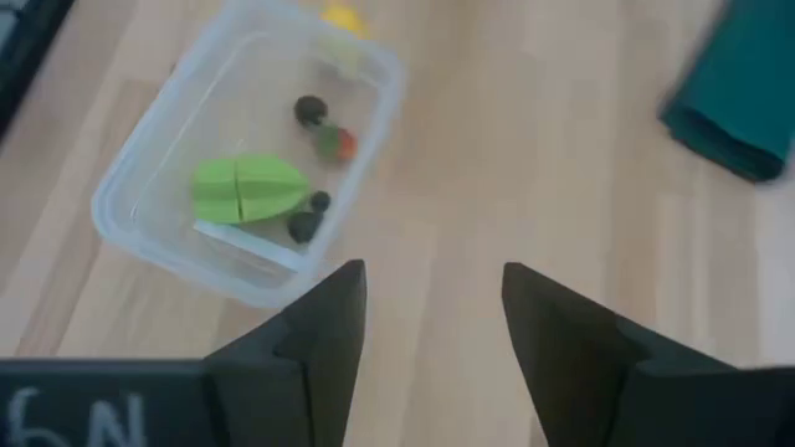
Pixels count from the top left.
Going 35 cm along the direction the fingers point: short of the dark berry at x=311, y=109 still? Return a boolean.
false

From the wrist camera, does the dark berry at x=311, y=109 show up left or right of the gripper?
left

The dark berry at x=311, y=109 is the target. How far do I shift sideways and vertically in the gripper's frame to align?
left 7.8 cm; up 2.6 cm

